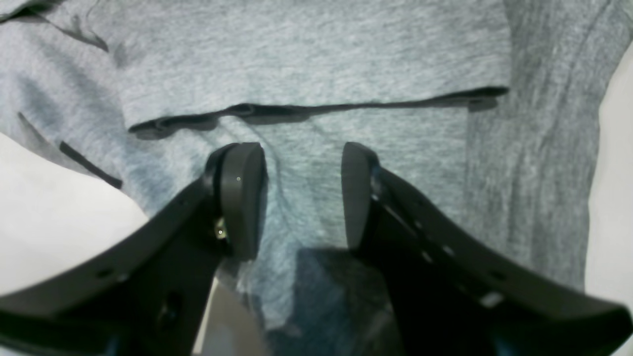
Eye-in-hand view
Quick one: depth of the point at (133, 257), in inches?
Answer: 2.3 inches
